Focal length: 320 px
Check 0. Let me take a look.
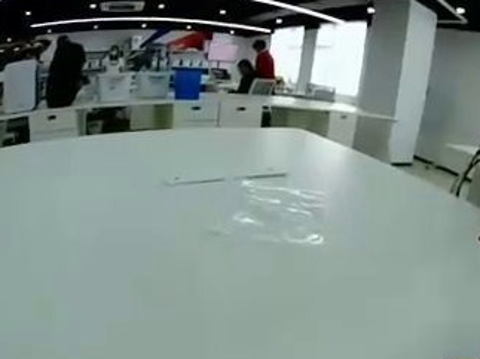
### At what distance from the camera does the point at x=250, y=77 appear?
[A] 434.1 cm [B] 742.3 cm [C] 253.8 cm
A

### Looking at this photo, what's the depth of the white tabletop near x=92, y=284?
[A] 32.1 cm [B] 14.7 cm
A

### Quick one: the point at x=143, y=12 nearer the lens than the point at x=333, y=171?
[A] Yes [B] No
B

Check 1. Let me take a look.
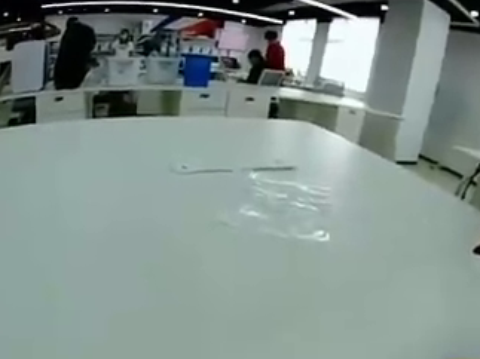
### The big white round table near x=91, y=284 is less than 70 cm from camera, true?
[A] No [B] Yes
B

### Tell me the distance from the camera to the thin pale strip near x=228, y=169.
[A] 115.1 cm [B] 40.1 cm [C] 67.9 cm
C

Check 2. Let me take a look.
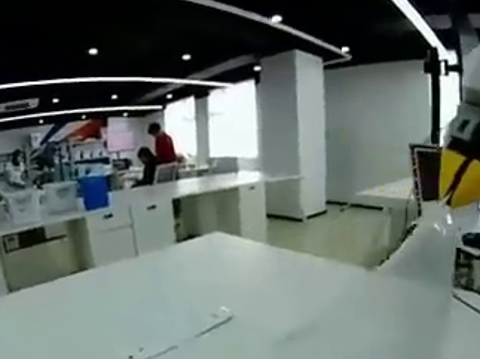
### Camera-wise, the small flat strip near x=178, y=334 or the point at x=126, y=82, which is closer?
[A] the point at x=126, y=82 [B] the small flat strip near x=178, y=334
B

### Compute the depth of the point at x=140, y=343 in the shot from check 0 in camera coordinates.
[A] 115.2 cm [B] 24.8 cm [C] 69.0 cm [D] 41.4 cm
B

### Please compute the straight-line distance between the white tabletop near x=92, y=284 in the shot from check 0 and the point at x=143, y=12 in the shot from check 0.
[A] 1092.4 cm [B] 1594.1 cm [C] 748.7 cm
C

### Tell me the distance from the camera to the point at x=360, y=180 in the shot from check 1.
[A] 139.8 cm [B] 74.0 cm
B

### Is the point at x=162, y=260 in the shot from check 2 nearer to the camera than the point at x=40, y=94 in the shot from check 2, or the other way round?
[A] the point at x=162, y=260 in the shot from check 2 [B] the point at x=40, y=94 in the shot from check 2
A

